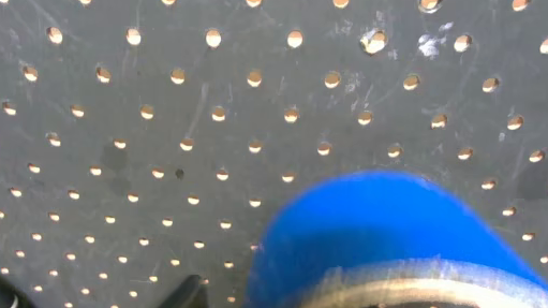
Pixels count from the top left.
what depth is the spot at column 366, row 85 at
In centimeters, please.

12.4

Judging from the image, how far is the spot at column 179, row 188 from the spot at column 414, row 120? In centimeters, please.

9.7

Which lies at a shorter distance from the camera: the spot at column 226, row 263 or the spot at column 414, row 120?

spot at column 414, row 120

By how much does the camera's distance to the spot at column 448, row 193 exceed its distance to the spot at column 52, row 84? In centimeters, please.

2.0

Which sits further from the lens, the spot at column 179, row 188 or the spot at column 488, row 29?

spot at column 179, row 188

